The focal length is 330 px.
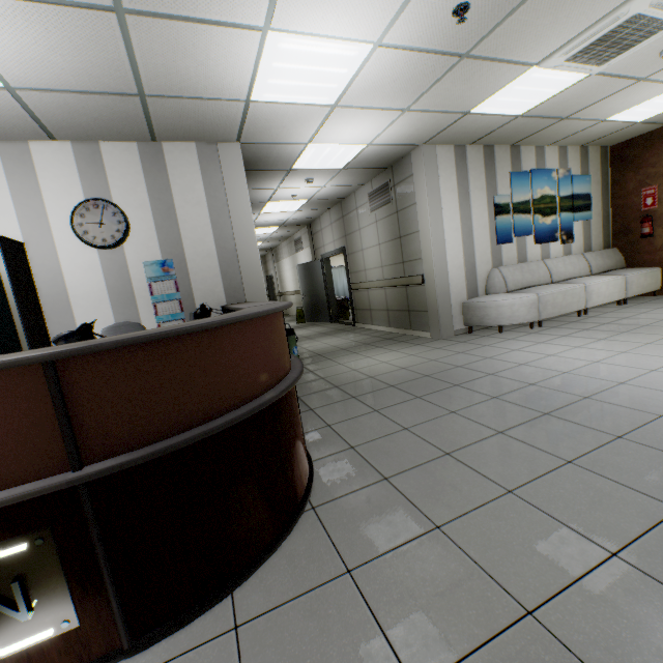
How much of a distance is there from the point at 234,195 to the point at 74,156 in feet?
5.84

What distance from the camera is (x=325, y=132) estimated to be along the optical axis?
177 inches

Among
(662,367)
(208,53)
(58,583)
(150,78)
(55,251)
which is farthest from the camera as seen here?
(55,251)

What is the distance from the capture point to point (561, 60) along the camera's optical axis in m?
3.53

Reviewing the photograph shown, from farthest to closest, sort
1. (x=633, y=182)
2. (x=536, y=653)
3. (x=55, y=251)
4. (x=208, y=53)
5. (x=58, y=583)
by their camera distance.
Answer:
(x=633, y=182) > (x=55, y=251) > (x=208, y=53) > (x=58, y=583) > (x=536, y=653)

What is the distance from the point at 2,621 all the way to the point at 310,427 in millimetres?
2171

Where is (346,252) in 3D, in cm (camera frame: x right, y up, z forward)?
(40, 211, 884)

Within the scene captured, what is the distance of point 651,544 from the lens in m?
1.41

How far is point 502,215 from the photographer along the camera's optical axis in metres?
6.25

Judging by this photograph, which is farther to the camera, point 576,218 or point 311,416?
point 576,218

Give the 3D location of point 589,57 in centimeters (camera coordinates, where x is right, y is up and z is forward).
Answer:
(277, 293, 355)

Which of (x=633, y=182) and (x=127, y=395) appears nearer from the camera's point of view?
(x=127, y=395)

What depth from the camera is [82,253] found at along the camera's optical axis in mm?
3898

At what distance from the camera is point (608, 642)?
109 cm

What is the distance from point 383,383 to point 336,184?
482cm

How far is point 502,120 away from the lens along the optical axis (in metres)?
4.99

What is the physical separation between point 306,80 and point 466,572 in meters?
4.08

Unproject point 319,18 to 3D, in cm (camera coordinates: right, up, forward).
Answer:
(-9, 241, 255)

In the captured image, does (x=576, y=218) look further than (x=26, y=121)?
Yes

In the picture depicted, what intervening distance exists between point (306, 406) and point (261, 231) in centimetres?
872

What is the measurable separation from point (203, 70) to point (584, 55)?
12.8 feet

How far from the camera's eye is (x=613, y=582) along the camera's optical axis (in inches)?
50.1

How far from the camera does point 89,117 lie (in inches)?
133
